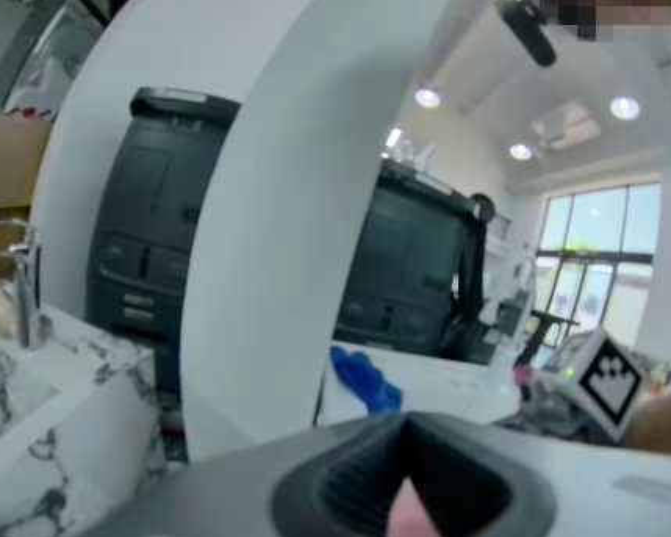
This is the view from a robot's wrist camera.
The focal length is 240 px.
**Point column 404, row 362 — depth? Roughly is fine.**
About 510 mm.

**Give me the difference in range between point column 476, row 356 and point column 301, row 213, the first being farther. Roughly is fine.**
About 480 mm.

**does point column 197, row 385 sit closer to the lens than point column 556, row 116 does
Answer yes or no.**
Yes.

**Okay, how far behind point column 432, row 298 does point column 606, row 270 sit? Roughly is fine.**
About 2110 mm.

